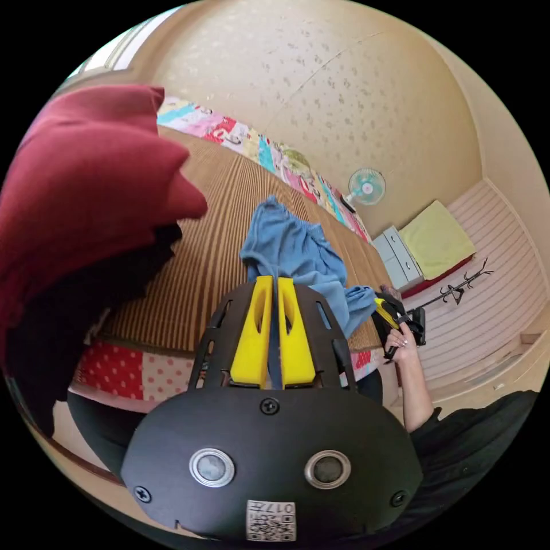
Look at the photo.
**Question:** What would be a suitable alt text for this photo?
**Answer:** Fisheye view from a gripper working with fabric on a striped surface in a room.

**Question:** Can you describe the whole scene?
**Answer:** A gripper reaches toward a crumpled blue cloth lying on a brown striped mat with colourful patterned fabric around its edges, while a person's hand holds another device on the right. Dark red and black fabric is on the left. In the background are a fan, a white set of drawers, a yellow-green cloth and a black stand with hooks.

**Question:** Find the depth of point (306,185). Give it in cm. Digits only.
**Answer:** 107.2

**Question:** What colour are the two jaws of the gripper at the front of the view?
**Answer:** The gripper's jaws are yellow.

